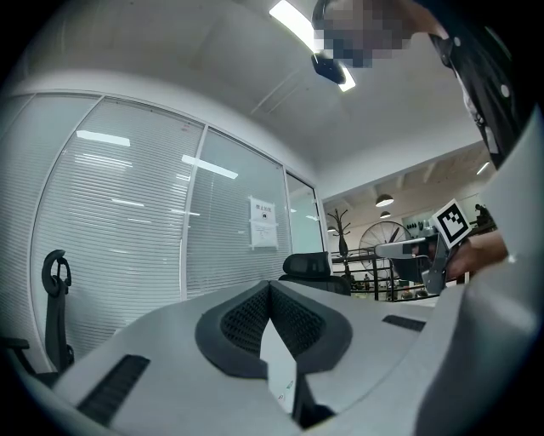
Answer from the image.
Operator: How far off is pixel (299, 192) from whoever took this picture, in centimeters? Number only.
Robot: 195.8
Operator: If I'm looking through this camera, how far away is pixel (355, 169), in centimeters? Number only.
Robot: 198.2
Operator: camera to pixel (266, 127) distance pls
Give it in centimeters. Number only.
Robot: 171.6
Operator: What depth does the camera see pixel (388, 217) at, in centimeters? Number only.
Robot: 439.4
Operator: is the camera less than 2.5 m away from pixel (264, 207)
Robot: Yes.
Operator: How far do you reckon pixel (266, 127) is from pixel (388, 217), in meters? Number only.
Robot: 6.015
